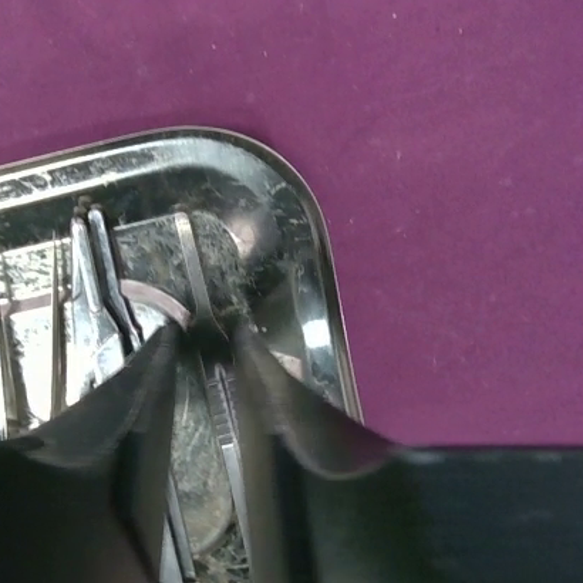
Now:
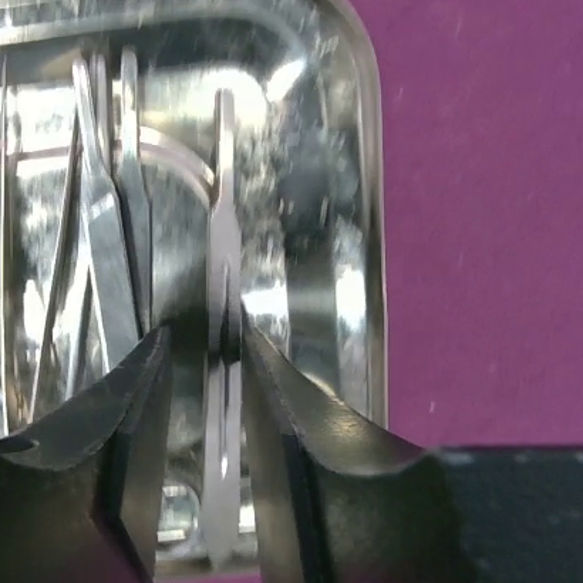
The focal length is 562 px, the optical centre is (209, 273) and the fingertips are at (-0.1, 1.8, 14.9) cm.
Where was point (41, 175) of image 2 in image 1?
[32, 322]
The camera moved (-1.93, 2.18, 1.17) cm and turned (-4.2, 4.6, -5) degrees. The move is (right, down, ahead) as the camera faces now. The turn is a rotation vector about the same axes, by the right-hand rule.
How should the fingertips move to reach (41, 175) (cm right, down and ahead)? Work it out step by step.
Same point in image 1: (32, 322)
Lens distortion: small
With the camera's turn undone = (32, 322) rotated by (4.2, -4.6, 5) degrees = (-20, 264)
Shift in y = 264 − 175 = 89 px
Pixels from centre = 264 − 273 = -9 px
Depth = (focal length × move down − pixels from centre × move ahead) / shift = (562 × 2.18 − (-9) × 1.17) / 89 = (1225.16 − (-10.53)) / 89 = 1235.69 / 89 = 13.9 cm
Right of the camera = (x − centre x) × depth / focal length = (41 − 209) × 13.9 / 562 = -4.2 cm
Down from the camera = (y − centre y) × depth / focal length = (175 − 273) × 13.9 / 562 = -2.4 cm
From the fingertips = (right, down, depth) − fingertips = (-4.2, -2.4, 13.9) − (-0.1, 1.8, 14.9) = (-4.1, -4.2, -1.0) cm
Would the fingertips close on that exact spot? no
